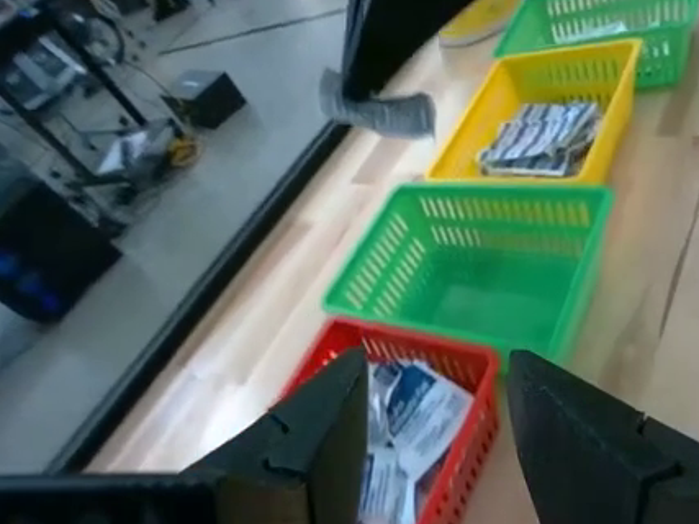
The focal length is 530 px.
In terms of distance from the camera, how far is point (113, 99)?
3.488 m

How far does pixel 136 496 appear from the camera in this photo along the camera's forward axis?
0.118 feet

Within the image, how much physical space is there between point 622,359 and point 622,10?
1.130 feet

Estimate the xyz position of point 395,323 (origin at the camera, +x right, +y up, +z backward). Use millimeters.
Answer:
(26, -34, -291)

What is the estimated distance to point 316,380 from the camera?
0.088 m

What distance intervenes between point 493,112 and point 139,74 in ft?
12.338

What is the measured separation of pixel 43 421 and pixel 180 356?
6.758 ft

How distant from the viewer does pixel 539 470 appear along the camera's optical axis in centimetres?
8.4

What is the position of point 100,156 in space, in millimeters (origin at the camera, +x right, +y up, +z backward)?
(-1583, 673, -3533)

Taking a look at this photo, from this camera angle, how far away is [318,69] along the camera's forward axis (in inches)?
129.73

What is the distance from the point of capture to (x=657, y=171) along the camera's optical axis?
1.143ft

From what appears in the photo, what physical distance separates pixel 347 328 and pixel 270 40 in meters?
4.167

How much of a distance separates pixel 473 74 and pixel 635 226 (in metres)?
0.290

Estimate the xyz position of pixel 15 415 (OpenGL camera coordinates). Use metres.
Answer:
(-1.379, -0.636, -2.275)

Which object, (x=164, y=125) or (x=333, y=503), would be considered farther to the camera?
(x=164, y=125)

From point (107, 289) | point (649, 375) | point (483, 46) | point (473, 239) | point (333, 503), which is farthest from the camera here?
point (107, 289)

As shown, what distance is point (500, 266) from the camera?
1.168ft

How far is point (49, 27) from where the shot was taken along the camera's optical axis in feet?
10.207

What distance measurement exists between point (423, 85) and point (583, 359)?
0.395 metres

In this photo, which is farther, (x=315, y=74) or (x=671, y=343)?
(x=315, y=74)

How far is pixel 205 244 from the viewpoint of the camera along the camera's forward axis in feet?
8.131

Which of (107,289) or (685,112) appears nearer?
(685,112)

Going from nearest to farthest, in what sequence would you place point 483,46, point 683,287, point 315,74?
1. point 683,287
2. point 483,46
3. point 315,74
